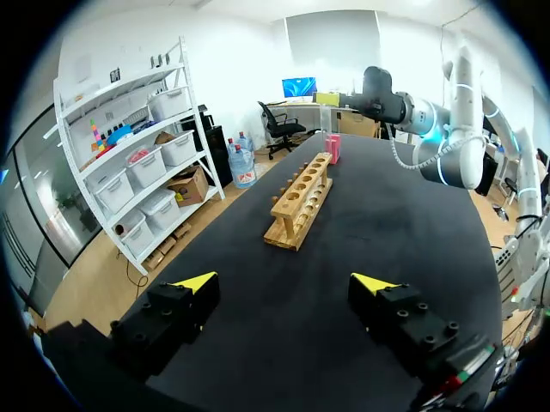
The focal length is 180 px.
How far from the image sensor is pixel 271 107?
98.45 inches

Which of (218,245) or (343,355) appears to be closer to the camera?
(343,355)

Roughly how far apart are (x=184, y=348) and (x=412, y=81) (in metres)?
3.860

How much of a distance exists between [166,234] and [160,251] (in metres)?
0.177

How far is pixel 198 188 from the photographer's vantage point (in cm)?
152.2

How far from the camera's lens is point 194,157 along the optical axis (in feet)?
4.666

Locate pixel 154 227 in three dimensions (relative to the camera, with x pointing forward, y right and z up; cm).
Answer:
(131.3, -115.3, -16.2)

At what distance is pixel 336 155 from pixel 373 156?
0.175 m

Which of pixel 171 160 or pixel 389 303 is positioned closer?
pixel 389 303

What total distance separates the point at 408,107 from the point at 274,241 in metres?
0.386

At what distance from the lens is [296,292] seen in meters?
0.252

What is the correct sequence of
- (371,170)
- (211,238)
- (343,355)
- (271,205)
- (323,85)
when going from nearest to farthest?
(343,355) < (211,238) < (271,205) < (371,170) < (323,85)

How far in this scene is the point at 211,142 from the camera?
1723 mm

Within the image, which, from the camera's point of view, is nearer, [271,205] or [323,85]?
[271,205]

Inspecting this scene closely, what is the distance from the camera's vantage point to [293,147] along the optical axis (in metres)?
2.699

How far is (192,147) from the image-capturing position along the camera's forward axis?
4.490ft

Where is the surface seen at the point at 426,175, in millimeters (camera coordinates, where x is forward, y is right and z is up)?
(302, 315, 76)

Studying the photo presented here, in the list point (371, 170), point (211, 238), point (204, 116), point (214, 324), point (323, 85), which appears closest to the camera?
point (214, 324)

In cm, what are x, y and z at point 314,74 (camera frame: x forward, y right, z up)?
(270.8, 60.0, 258.9)

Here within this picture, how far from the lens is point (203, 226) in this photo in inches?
62.09

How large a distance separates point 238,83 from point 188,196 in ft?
6.223

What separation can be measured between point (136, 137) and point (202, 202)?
874mm

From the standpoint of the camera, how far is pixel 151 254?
127.3 cm
